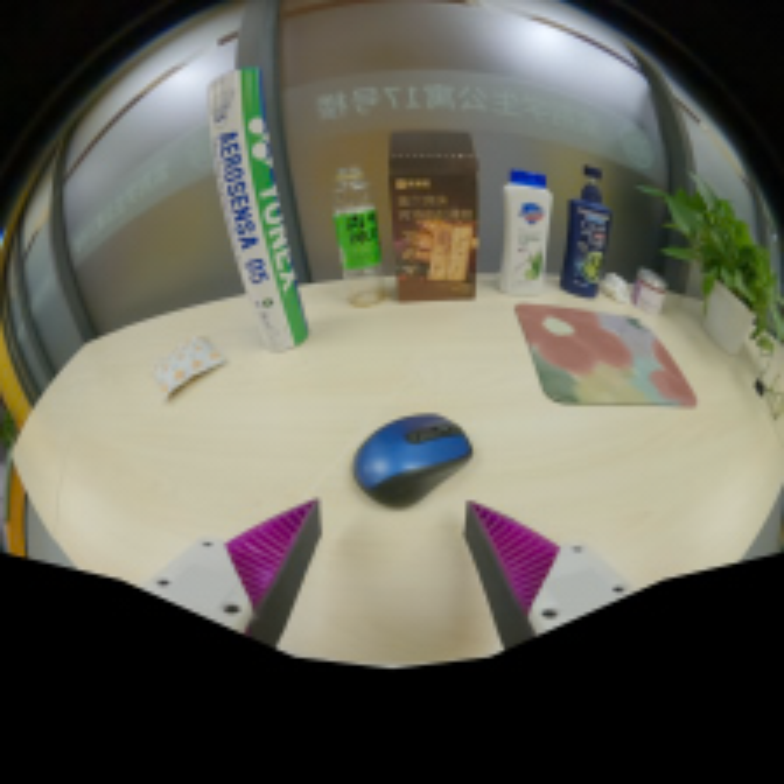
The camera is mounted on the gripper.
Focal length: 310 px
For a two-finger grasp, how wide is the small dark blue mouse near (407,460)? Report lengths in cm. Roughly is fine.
around 5 cm
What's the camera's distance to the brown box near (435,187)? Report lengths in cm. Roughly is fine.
around 33 cm
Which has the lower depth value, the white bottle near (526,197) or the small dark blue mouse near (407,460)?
the small dark blue mouse
